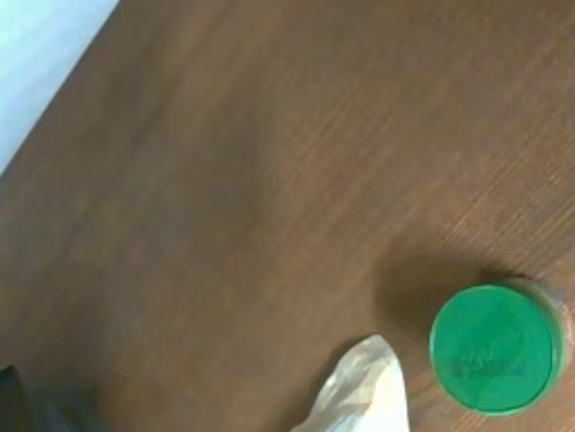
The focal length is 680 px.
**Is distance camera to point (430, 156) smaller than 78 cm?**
yes

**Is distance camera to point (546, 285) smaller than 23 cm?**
no

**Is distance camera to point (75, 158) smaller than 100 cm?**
yes

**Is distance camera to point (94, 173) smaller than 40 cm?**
no

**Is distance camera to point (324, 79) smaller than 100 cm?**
yes

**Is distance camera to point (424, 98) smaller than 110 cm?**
yes

